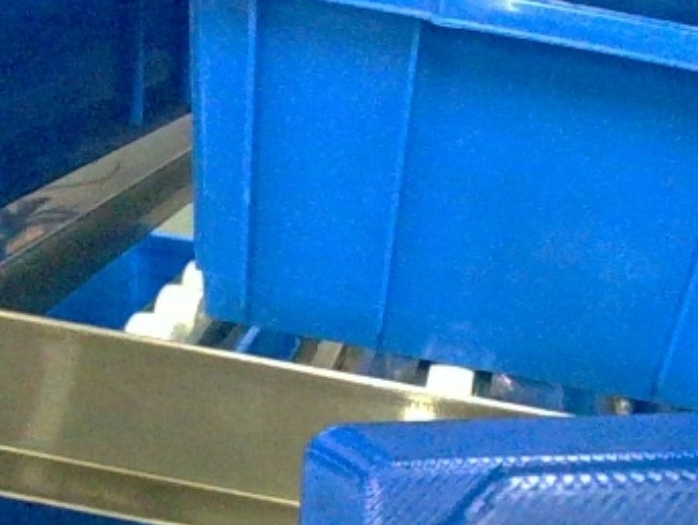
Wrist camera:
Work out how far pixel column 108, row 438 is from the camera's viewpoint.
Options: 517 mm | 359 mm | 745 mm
359 mm
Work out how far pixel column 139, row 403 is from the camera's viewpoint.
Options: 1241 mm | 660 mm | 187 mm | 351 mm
351 mm
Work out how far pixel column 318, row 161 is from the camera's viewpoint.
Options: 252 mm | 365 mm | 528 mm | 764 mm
365 mm
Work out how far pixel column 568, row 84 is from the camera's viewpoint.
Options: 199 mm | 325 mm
325 mm
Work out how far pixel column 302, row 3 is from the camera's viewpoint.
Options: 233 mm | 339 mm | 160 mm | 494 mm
339 mm
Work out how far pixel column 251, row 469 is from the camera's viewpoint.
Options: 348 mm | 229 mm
348 mm
